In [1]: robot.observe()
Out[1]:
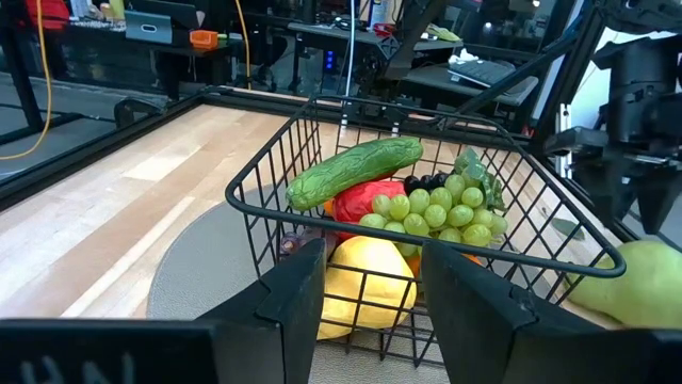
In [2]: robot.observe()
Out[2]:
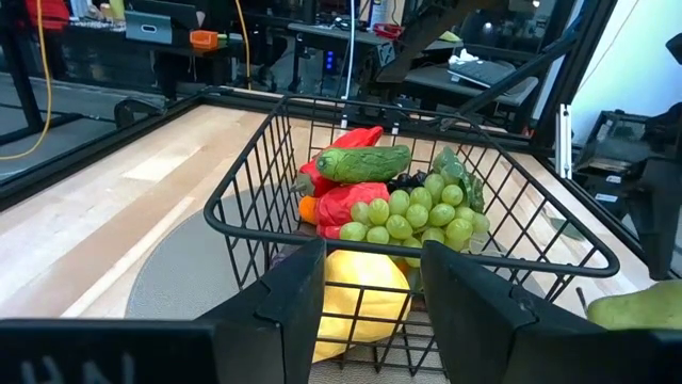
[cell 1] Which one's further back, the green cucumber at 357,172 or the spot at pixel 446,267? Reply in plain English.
Between the green cucumber at 357,172 and the spot at pixel 446,267, the one lying at greater depth is the green cucumber at 357,172.

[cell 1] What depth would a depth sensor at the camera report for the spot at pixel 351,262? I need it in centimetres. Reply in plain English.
The distance from the camera to the spot at pixel 351,262 is 25.7 centimetres.

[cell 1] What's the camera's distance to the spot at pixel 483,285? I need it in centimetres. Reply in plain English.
The spot at pixel 483,285 sits 7.4 centimetres from the camera.

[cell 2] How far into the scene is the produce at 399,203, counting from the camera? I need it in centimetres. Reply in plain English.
The produce at 399,203 is at a depth of 29.7 centimetres.

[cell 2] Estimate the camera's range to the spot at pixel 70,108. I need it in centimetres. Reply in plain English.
The distance between the lens and the spot at pixel 70,108 is 284.7 centimetres.

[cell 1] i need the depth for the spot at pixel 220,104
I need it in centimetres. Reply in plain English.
The camera is separated from the spot at pixel 220,104 by 80.8 centimetres.

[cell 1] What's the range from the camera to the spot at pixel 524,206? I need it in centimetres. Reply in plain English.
The camera is separated from the spot at pixel 524,206 by 56.0 centimetres.

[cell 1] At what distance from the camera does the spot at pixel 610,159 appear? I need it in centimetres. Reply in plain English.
Along the camera's viewing axis, the spot at pixel 610,159 is 37.1 centimetres out.

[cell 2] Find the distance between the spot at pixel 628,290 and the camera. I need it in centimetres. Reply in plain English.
The spot at pixel 628,290 has a depth from the camera of 39.3 centimetres.

